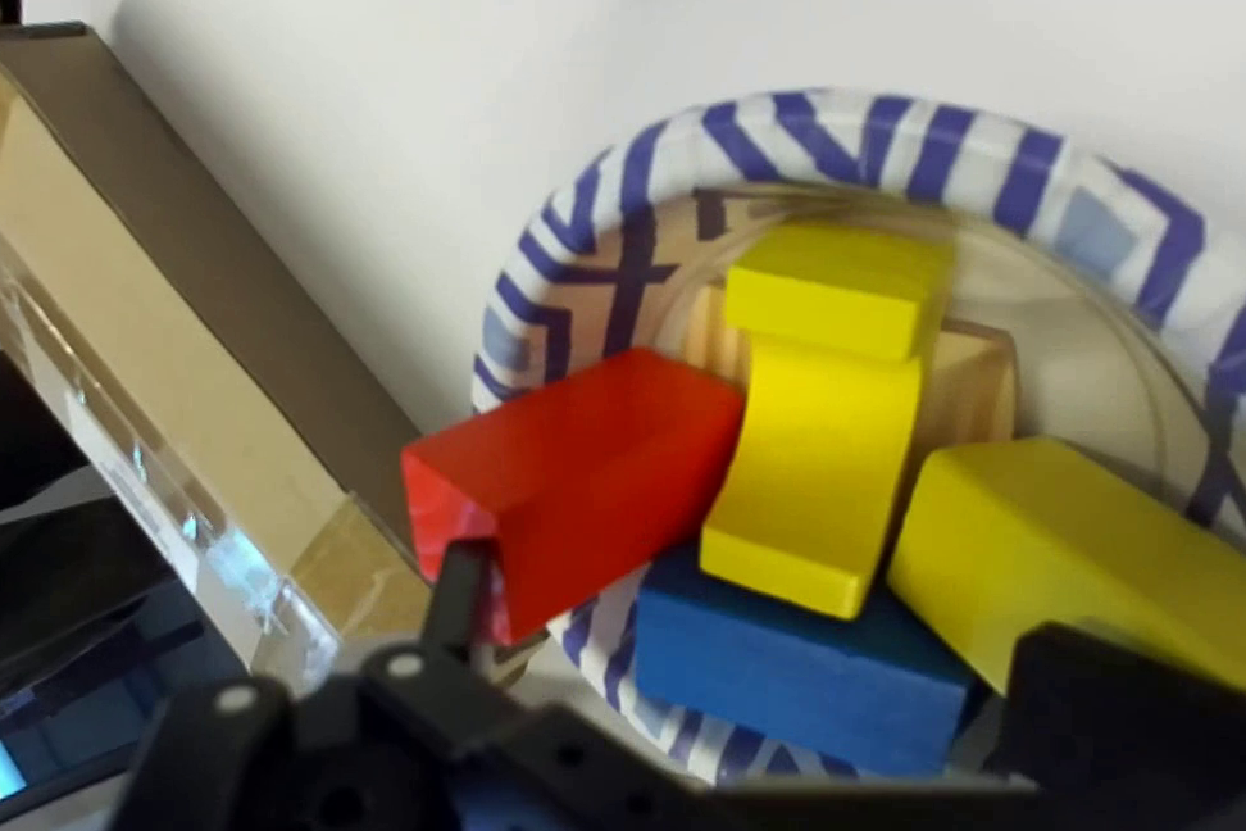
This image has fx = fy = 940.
Of the red block at (576, 476) and the patterned bowl at (896, 148), the more remote from the camera is the red block.
In terms of distance to the camera, between the yellow block at (1088, 553) and the blue block at (787, 681) the larger belongs to the blue block.
The longest visible dimension of the red block at (576, 476) is three inches.
